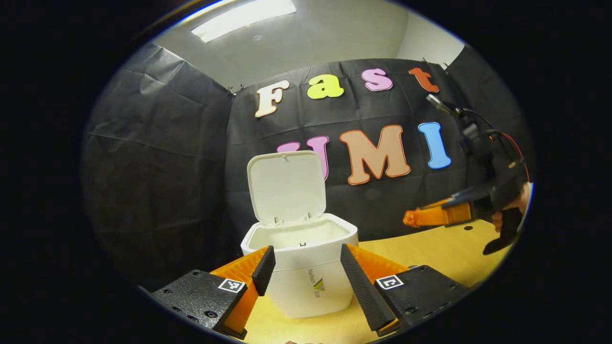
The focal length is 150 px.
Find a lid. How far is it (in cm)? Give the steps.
Position in the image: (285, 173)
Edges: (250, 192), (324, 182)
Span in pixels = √((324 − 250)² + (192 − 182)²) = 75 px
True span ≈ 17.8 cm
Depth = focal length × true span / span in pixels = 150 × 17.8 / 75 = 35.6 cm
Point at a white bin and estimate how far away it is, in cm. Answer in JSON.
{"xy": [307, 233], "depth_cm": 34.5}
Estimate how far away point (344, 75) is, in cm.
73.0
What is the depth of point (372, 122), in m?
0.661
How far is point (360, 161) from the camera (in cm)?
67.8
